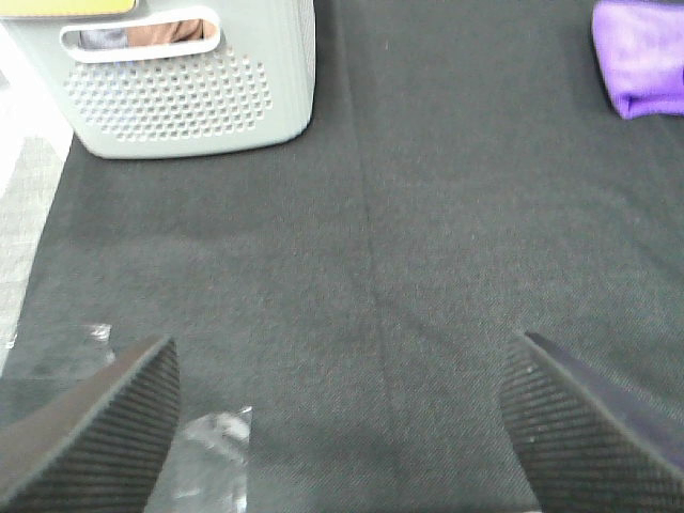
[INFO] dist the surface at 403,328 to the basket located at 187,80 (cm): 20.7
[INFO] estimated depth of the surface at 662,149 (cm): 38.7
[INFO] the basket located at 187,80 distance from lens (cm): 34.1
[INFO] dist the surface at 403,321 to the surface at 258,305 (cm): 8.9
